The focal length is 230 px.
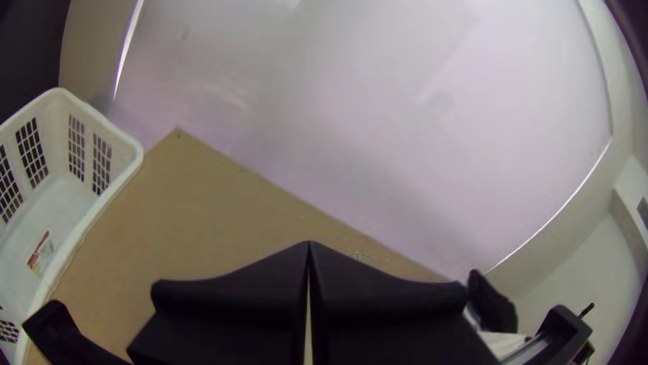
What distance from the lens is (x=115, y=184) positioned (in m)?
0.301

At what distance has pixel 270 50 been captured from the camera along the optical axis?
19.07 inches

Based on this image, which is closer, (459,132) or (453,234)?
(459,132)

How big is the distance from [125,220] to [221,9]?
0.514 m

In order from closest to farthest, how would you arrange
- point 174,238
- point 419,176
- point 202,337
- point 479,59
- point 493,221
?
point 202,337 < point 174,238 < point 479,59 < point 419,176 < point 493,221

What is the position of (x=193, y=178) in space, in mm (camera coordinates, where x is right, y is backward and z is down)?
(-233, -435, -17)

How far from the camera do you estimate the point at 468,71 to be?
0.448 m

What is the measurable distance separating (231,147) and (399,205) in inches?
21.94

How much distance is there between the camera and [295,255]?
0.080 m

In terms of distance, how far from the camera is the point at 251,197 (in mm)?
497

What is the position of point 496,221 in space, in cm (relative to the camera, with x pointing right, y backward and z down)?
(79.2, -73.3, 14.4)

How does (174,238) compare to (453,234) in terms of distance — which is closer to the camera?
(174,238)

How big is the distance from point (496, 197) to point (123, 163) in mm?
1148

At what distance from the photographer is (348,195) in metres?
0.716

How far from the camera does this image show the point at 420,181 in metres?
0.662

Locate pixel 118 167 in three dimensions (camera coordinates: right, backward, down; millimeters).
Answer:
(-420, -390, -42)

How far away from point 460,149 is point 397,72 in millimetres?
307

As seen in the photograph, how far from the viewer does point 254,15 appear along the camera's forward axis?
0.433 m

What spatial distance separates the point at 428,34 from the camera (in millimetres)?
415

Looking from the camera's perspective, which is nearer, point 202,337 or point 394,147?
point 202,337

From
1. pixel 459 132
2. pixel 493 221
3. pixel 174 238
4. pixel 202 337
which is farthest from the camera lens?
pixel 493 221

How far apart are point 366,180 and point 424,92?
30.9 cm

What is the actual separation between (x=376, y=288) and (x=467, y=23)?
664 millimetres
